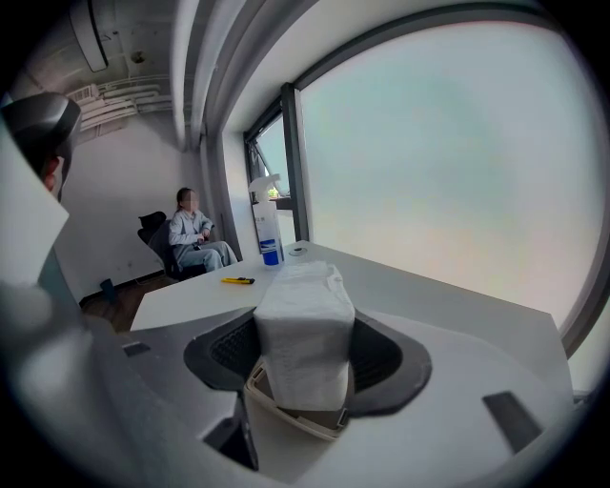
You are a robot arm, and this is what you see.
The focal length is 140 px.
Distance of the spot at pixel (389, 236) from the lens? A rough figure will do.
Close to 0.64 metres.

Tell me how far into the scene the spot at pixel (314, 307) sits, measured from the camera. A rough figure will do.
Maybe 0.08 metres.

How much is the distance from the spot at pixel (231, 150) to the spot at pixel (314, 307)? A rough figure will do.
About 1.80 metres, straight-line.

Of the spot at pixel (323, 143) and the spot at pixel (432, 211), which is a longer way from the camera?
The spot at pixel (323, 143) is more distant.

